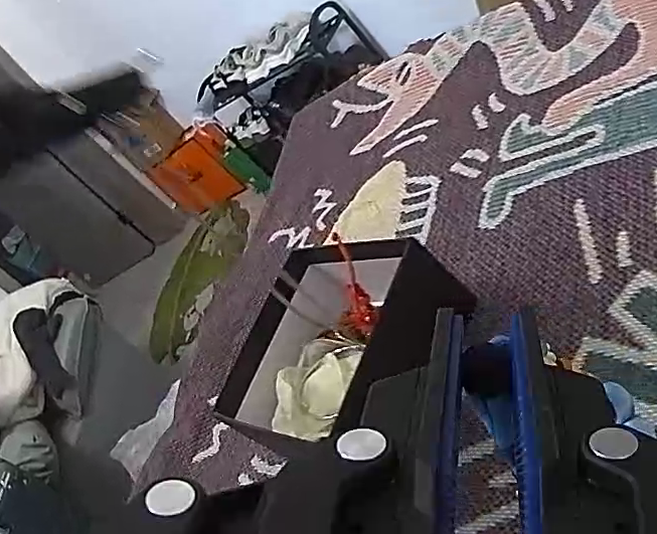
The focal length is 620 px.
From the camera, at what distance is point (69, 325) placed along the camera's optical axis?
1.578 metres

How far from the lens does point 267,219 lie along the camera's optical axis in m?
0.575

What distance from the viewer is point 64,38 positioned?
8.029 ft

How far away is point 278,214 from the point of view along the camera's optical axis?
56.7 cm

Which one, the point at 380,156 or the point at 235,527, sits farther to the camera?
the point at 380,156

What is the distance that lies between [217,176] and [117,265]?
103.0 centimetres

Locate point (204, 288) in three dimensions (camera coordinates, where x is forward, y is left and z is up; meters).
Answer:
(2.454, 0.498, -0.092)

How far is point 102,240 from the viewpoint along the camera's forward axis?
3.191 meters

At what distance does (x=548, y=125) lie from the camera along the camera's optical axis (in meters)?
0.379

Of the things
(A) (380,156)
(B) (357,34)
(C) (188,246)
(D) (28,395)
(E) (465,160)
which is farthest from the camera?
(C) (188,246)

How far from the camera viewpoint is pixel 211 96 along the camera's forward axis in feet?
6.995

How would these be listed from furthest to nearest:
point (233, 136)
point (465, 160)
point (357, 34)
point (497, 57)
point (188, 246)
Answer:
point (188, 246), point (233, 136), point (357, 34), point (497, 57), point (465, 160)

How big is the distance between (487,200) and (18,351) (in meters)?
1.565

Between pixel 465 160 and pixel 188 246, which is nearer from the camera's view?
pixel 465 160

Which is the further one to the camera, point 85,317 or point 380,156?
point 85,317

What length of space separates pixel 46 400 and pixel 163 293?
1.204 m

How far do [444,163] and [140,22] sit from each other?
7.188 feet

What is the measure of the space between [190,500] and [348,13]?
2.075 meters

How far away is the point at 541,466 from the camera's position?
0.077 meters

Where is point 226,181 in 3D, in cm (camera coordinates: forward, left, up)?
(269.9, 45.4, 36.2)

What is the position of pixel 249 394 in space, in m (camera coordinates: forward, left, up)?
(0.358, 0.048, -0.075)

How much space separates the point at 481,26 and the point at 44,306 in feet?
5.228

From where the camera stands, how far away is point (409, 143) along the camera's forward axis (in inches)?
19.33
